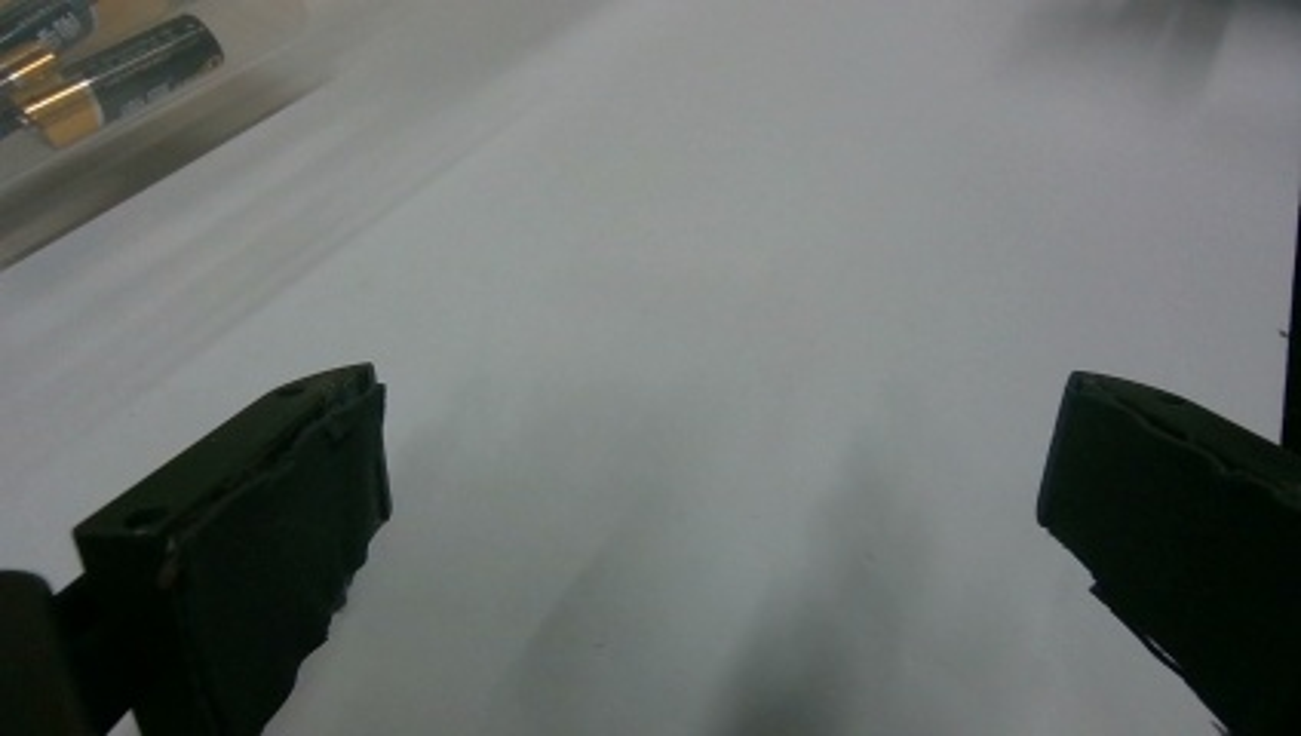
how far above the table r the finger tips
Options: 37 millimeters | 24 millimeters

37 millimeters

